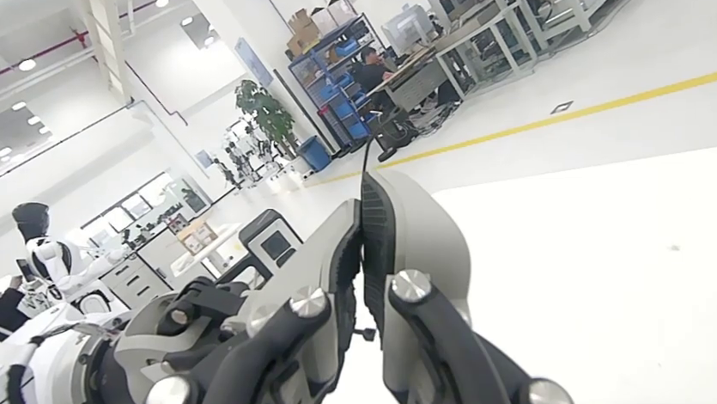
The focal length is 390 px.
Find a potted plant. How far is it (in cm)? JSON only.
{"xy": [264, 109], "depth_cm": 546.3}
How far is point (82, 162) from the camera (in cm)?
607.9
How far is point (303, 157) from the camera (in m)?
5.450
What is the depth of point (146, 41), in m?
6.453
